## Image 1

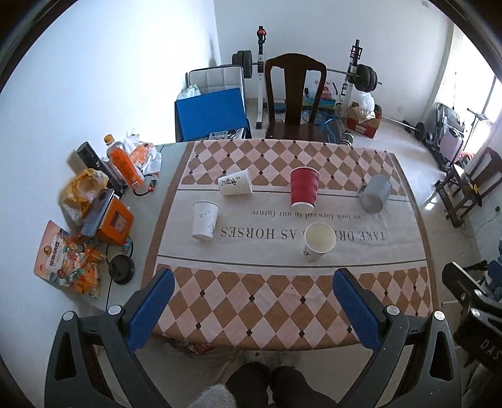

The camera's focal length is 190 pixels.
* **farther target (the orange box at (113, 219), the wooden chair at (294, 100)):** The wooden chair.
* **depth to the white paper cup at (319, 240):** 0.417m.
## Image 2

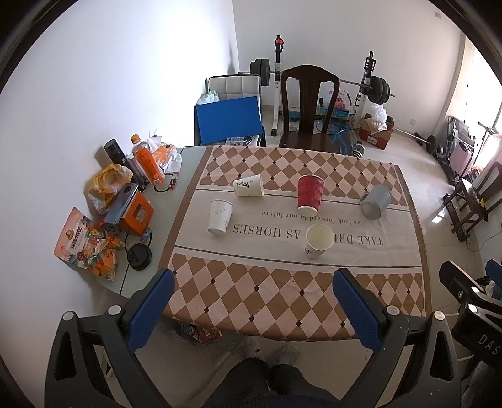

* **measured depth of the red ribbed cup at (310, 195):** 0.555m.
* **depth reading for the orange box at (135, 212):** 0.541m.
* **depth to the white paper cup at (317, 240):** 0.477m.
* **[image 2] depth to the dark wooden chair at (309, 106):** 1.201m.
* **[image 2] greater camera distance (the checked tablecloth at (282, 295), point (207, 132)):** Point (207, 132).
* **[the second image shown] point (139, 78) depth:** 0.563m.
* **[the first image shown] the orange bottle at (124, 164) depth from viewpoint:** 0.513m.
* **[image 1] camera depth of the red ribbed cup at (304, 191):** 0.496m.
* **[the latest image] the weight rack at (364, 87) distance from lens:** 1.515m.
